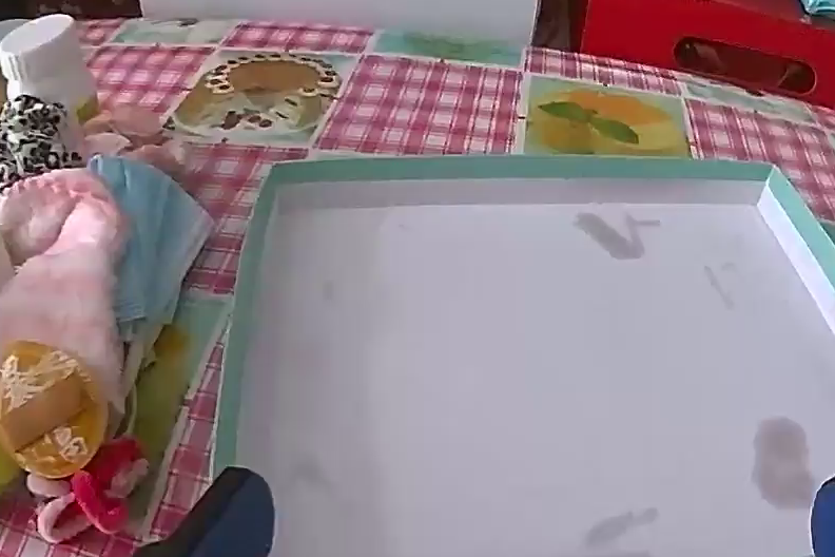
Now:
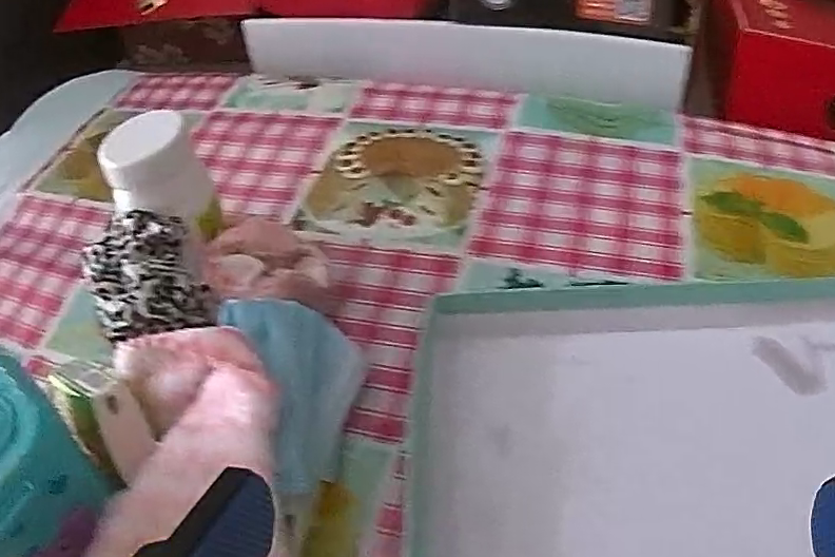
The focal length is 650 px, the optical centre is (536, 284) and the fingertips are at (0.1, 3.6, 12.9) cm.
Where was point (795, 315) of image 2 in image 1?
[618, 195]
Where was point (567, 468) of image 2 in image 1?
[388, 316]
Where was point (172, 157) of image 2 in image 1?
[60, 51]
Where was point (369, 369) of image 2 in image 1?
[214, 234]
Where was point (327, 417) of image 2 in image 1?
[171, 267]
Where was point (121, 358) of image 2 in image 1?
out of view
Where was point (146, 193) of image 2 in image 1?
[34, 83]
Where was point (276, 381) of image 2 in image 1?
[125, 216]
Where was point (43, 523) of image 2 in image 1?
out of view
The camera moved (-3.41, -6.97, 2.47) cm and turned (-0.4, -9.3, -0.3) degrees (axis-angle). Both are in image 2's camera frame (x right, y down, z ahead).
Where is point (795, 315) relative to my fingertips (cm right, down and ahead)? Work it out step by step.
In image 1: (618, 195)
Lens distortion: small
Corrected for the turn = (618, 195) rotated by (0.4, 9.3, 0.3) degrees = (729, 188)
Parallax in y = 188 - 315 = -127 px
Pixels from centre = 188 - 284 = -96 px
Depth = (focal length · move down - pixels from centre · move ahead) / parallax = (650 · (-6.97) - (-96) · 2.47) / (-127) = (-4530.5 - (-237.12)) / (-127) = -4293.38 / (-127) = 33.8 cm
Right of the camera ≈ 14.3 cm
Down from the camera ≈ 1.8 cm
From the fingertips = (right, down, depth) - fingertips = (14.3, 1.8, 33.8) - (0.1, 3.6, 12.9) = (14.2, -1.8, 20.9) cm
Would closing now pinch that exact spot? no
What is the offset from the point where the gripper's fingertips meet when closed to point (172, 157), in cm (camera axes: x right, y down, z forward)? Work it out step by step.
In image 1: (60, 51)
Lens distortion: too large to triangulate
Depth by eye ≈ 28.2 cm
Right of the camera ≈ -18.1 cm
Down from the camera ≈ -6.3 cm
From the fingertips = (right, down, depth) - fingertips = (-18.1, -6.3, 28.2) - (0.1, 3.6, 12.9) = (-18.2, -9.9, 15.3) cm
Would closing now pinch that exact spot? no
